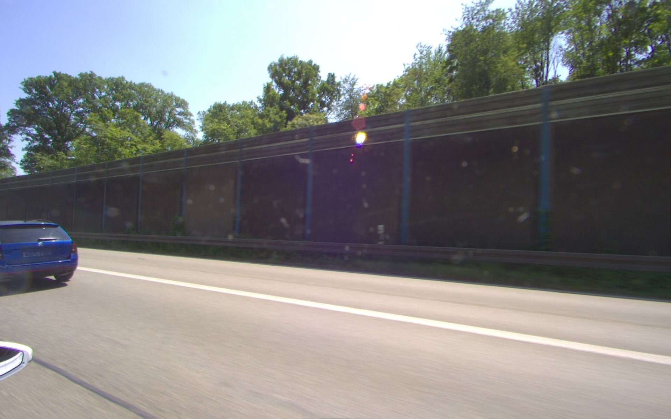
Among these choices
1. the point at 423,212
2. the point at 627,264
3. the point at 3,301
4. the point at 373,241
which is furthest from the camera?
the point at 373,241

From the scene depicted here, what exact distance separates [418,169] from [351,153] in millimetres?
2624

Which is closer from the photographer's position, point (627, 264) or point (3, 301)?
point (3, 301)

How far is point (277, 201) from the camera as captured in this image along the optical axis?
14.4m

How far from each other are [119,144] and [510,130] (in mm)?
49745

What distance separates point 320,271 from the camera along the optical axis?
10.0 metres

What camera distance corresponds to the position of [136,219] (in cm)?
1993

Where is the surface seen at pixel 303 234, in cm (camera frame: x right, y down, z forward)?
(-130, 69, 1361)

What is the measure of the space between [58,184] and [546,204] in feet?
101

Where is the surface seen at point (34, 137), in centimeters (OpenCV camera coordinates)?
(-5035, -1261, 5721)

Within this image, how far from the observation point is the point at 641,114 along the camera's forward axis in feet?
27.6

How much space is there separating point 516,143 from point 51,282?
12.4 m

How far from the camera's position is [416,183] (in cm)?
1129

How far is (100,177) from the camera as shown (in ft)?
73.7

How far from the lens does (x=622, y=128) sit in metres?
8.56

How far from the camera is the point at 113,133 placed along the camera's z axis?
44.6 m

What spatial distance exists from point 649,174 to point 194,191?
17.2m

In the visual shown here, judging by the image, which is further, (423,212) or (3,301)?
(423,212)

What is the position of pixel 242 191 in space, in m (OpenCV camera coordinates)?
(-4.24, -1.04, 15.48)

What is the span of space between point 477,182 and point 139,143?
51.2 m

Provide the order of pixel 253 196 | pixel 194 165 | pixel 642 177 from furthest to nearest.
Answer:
1. pixel 194 165
2. pixel 253 196
3. pixel 642 177

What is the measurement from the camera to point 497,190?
1000 cm
